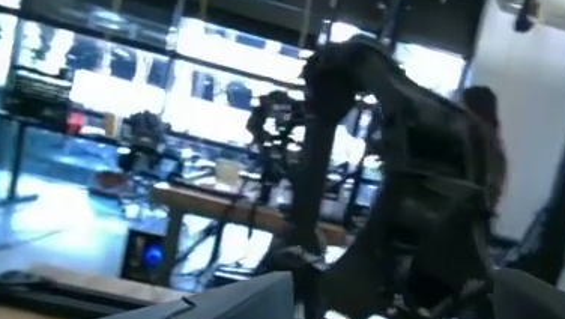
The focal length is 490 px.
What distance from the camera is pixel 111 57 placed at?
4.480 metres

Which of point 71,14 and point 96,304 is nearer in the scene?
point 96,304

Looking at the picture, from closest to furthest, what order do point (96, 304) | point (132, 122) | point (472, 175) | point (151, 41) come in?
point (472, 175) < point (96, 304) < point (132, 122) < point (151, 41)

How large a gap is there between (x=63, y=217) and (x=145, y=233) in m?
1.840

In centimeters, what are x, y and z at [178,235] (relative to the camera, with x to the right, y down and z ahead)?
(-41.1, 30.9, 201.0)

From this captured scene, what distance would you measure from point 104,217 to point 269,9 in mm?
2302

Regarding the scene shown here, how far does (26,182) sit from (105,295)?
408.7cm

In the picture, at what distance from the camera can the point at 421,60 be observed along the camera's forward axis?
4.575 m

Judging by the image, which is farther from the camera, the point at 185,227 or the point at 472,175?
the point at 185,227

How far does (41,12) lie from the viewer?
4513mm

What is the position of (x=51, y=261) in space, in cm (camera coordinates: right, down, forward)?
(-138.9, 62.8, 312.5)

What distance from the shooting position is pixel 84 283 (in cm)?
77.7

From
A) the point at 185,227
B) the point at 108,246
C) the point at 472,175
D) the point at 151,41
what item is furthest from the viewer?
the point at 151,41

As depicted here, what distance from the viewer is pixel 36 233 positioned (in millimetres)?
3567

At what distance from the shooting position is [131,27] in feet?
14.786

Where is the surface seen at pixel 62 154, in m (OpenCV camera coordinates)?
(-1.819, -0.026, 4.384)

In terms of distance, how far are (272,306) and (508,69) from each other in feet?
15.290

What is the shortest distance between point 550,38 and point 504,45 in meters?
0.409

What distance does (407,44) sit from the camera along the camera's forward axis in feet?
15.089

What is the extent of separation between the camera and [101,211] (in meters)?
4.437

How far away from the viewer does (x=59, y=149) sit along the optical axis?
437.2 centimetres

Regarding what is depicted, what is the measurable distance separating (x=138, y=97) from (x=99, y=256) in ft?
5.126

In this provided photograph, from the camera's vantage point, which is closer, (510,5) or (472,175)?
(472,175)
